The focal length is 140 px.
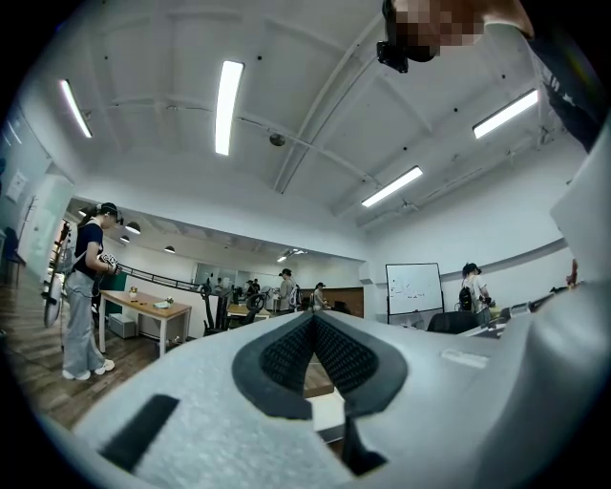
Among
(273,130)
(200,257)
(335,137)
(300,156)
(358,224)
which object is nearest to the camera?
(273,130)

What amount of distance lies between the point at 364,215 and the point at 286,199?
210.8 cm

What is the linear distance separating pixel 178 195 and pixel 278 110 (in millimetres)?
2321

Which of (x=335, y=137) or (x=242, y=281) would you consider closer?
(x=335, y=137)

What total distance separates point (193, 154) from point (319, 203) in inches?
122.55

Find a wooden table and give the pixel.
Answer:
(148,308)

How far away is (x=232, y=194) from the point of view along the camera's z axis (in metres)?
2.63

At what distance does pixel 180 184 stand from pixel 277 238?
88.45 inches

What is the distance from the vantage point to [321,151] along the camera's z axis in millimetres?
1696

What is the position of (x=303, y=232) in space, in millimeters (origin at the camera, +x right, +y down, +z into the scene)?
(-96, -233, 3142)

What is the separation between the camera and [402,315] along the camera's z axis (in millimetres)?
2216

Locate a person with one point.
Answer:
(83, 287)

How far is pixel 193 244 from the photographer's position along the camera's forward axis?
4572mm

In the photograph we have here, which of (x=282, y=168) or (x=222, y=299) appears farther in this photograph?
(x=282, y=168)

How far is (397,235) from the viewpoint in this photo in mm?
3219

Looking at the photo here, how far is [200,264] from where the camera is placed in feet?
14.83

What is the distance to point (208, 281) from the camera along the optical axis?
4.47 m

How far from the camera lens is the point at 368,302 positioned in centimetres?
361.0

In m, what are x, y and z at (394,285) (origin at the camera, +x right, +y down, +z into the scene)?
(1.491, 0.719, 2.194)

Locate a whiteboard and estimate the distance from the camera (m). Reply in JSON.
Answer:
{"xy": [412, 292], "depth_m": 2.107}
